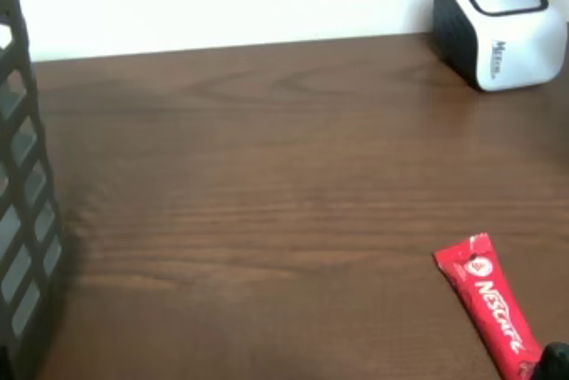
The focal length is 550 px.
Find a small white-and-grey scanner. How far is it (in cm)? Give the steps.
Location: (501, 30)
Edges: (434, 23), (564, 23)
Apparent size = 564 - 434 = 130 px
Actual size: about 11.6 cm
Depth = focal length * actual size / apparent size = 550 * 11.6 / 130 = 49.1 cm
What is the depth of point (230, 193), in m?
0.392
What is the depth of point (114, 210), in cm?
38.1
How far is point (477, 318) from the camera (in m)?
0.290
